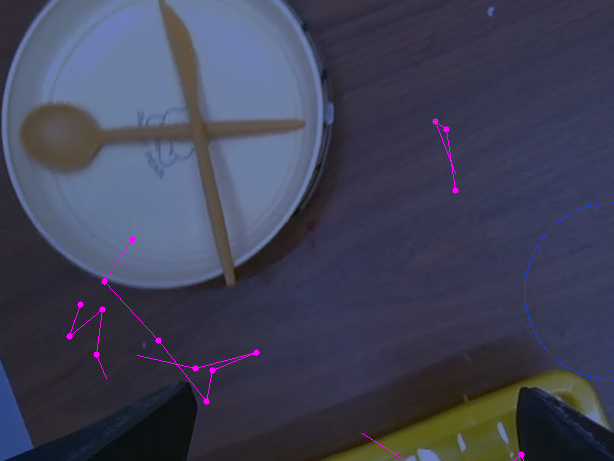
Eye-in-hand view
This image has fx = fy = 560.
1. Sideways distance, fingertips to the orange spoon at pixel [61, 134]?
That's 19.5cm left.
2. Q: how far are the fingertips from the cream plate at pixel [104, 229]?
Roughly 28.3cm.
